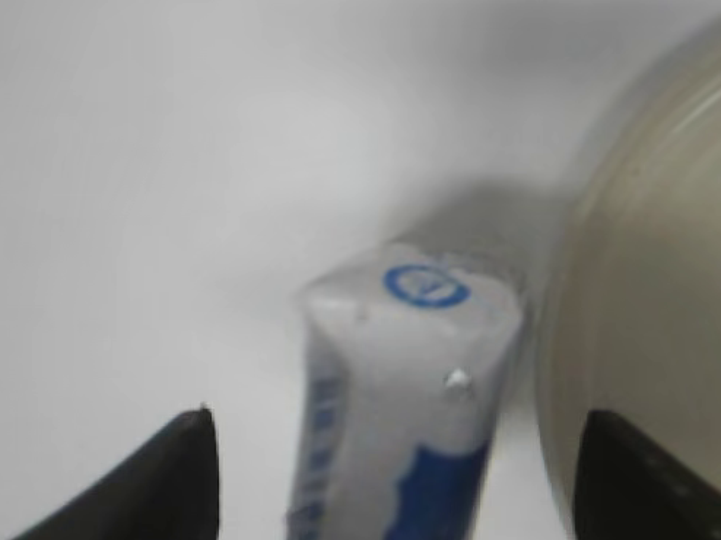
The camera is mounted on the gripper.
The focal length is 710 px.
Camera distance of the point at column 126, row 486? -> The camera is separated from the point at column 126, row 486 by 9.2 cm.
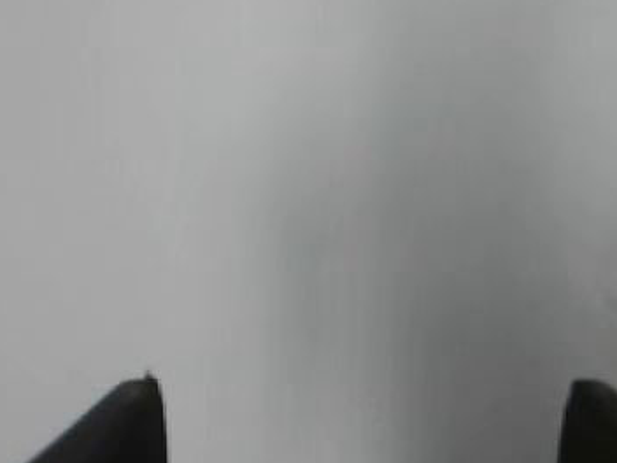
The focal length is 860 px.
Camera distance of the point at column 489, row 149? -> The camera is separated from the point at column 489, row 149 by 25.8 cm.
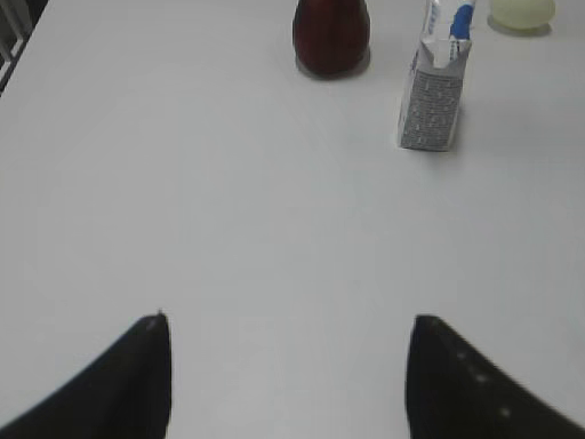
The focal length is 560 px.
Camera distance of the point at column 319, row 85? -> The camera is separated from the point at column 319, row 85 by 51.0 cm.
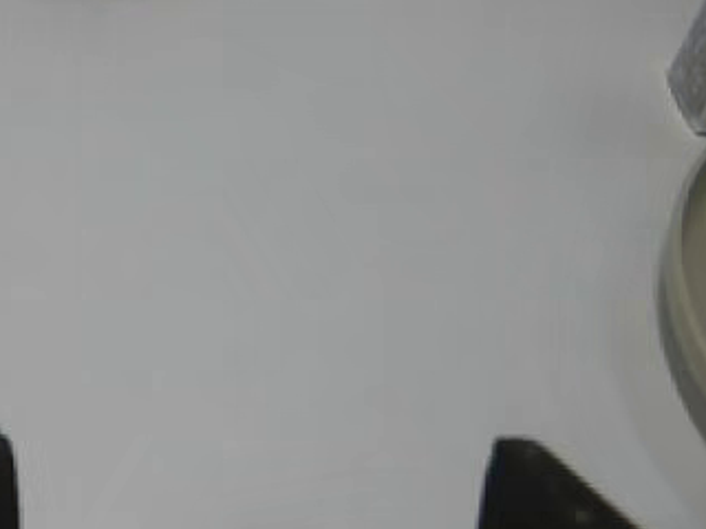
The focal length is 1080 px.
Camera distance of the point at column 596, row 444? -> The camera is separated from the point at column 596, row 444 by 38.6 cm.
